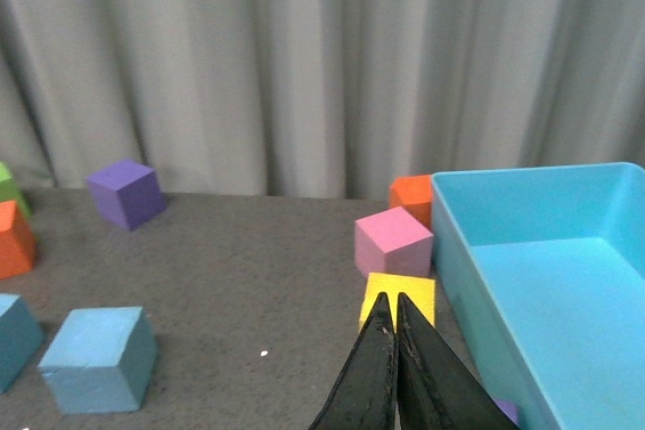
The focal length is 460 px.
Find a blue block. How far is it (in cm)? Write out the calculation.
Position in the image: (96, 367)
Edge pixels: (41, 362), (154, 358)
Apparent span = √((154 - 41)² + (362 - 358)²) = 113 px
True span ≈ 8.4 cm
Depth = focal length · true span / apparent span = 460 · 8.4 / 113 = 34.2 cm
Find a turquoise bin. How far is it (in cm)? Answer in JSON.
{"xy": [572, 268], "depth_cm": 50.1}
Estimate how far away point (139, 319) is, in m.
0.371
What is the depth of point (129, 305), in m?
0.458
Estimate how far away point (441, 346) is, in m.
0.081
